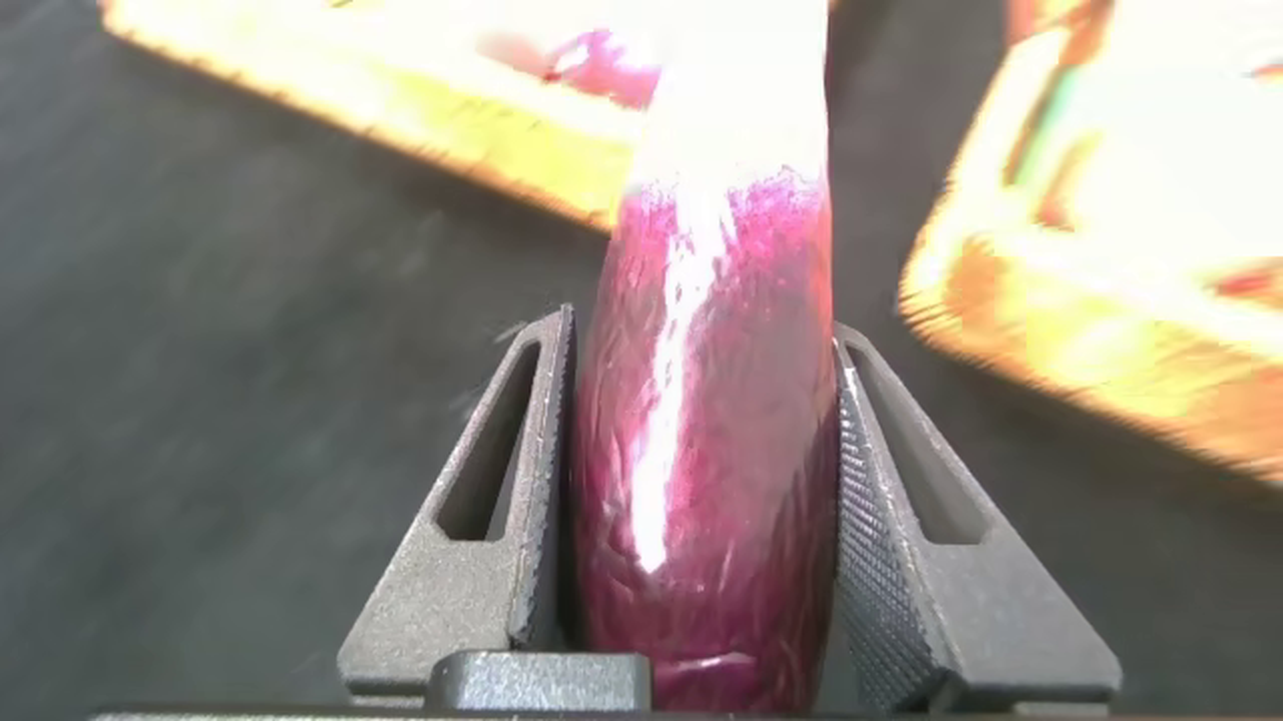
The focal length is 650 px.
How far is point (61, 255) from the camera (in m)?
0.33
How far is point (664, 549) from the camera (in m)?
0.09
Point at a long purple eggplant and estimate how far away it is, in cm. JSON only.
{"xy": [706, 417], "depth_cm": 9.3}
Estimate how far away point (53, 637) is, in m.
0.25
